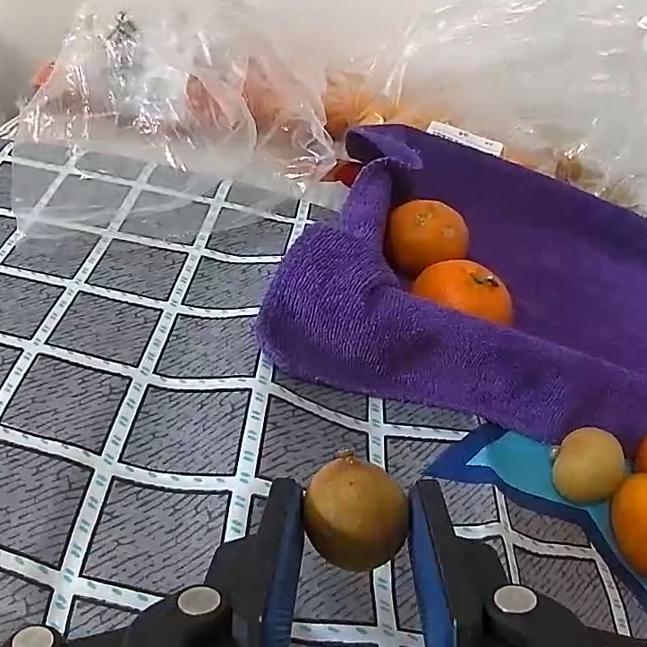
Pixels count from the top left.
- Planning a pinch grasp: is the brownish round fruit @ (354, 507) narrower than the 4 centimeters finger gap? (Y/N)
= Y
